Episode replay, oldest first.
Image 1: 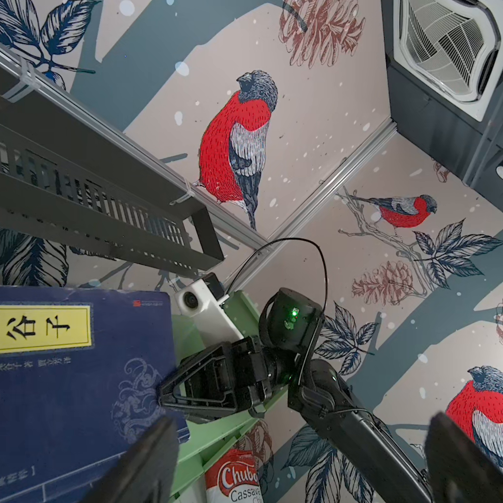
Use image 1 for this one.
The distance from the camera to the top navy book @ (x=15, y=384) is 21.2 cm.
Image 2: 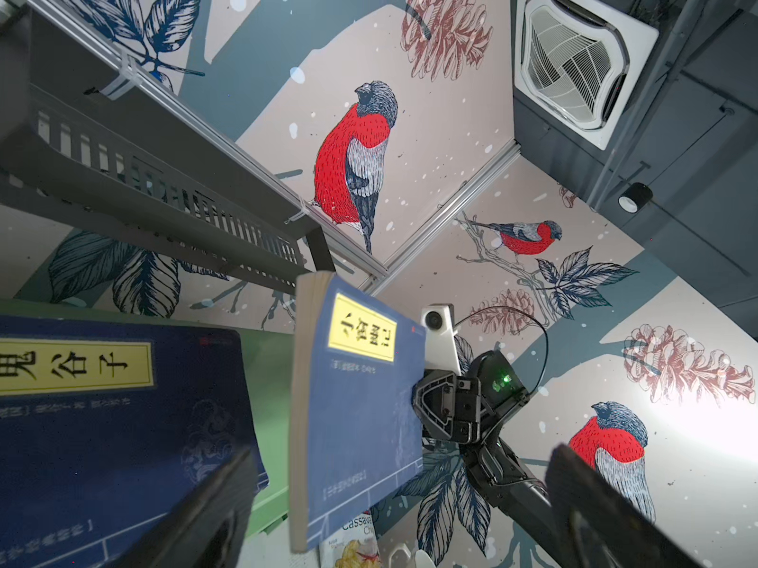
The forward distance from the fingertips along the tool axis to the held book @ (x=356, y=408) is 8.4 cm.
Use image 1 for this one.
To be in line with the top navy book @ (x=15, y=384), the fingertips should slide 18.4 cm to the left.
